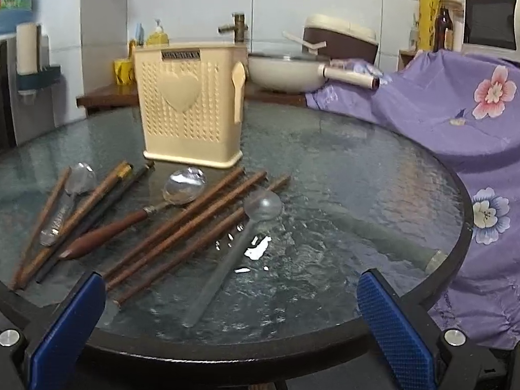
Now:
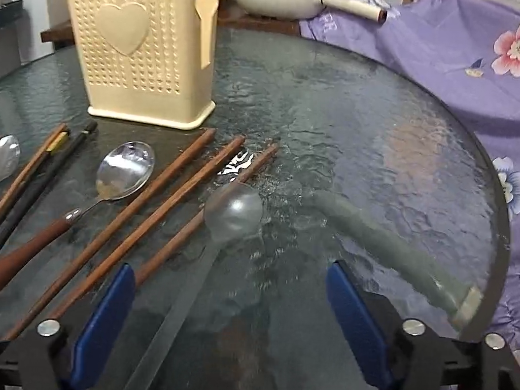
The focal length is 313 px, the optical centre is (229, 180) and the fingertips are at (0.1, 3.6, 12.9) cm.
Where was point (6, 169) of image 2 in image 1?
[86, 184]
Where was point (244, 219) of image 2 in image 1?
[271, 213]
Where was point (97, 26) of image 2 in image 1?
[159, 89]
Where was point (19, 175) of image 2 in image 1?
[98, 188]
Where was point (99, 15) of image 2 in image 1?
[161, 81]
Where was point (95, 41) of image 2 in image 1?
[156, 101]
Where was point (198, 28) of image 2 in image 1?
[233, 94]
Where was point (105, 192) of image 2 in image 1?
[171, 199]
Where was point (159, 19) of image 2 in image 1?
[206, 86]
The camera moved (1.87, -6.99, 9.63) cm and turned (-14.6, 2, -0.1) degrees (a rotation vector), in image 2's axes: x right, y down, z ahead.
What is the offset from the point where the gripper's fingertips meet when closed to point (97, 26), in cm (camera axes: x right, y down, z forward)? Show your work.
Same point in image 1: (159, 89)
Lens distortion: too large to triangulate
Depth by eye: about 24.7 cm
Right of the camera: about -12.4 cm
Down from the camera: about -14.4 cm
From the fingertips = (right, down, depth) - fingertips = (-12.4, -14.4, 24.7) - (0.1, 3.6, 12.9) = (-12.5, -18.0, 11.8) cm
Between the fingers? no
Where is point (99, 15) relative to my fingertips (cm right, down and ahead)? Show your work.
Same point in image 1: (161, 81)
Lens distortion: too large to triangulate
Depth by eye: about 23.9 cm
Right of the camera: about -11.9 cm
Down from the camera: about -15.1 cm
From the fingertips = (right, down, depth) - fingertips = (-11.9, -15.1, 23.9) - (0.1, 3.6, 12.9) = (-12.0, -18.7, 11.0) cm
Between the fingers? no
